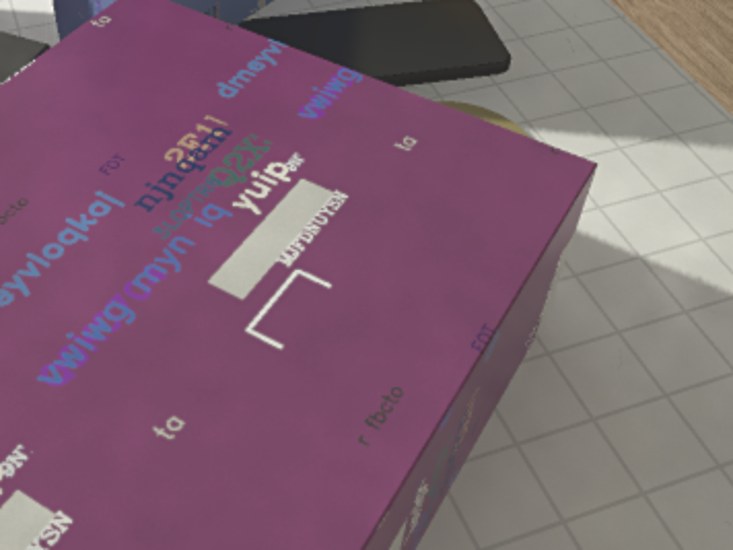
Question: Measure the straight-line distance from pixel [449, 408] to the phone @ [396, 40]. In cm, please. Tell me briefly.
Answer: 30.6cm or so.

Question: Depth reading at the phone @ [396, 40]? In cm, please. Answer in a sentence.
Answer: It's 52.5cm away.

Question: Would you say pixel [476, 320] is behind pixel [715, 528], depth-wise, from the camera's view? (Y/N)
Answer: N

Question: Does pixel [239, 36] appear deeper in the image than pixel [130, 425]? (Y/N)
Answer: Y

